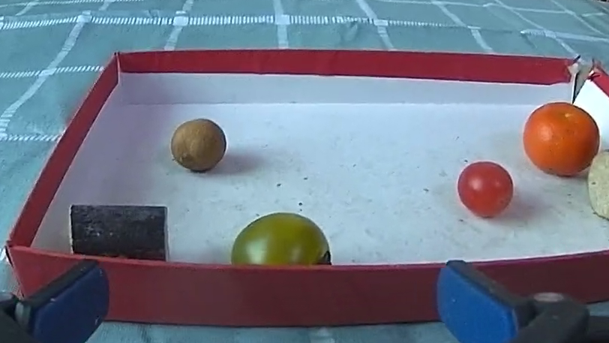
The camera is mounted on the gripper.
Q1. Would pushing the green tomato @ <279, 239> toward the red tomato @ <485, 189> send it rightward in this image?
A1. yes

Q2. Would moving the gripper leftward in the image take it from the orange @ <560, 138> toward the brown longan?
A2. yes

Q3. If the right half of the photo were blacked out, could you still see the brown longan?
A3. yes

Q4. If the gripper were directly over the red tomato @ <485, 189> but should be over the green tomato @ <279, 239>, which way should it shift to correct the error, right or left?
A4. left

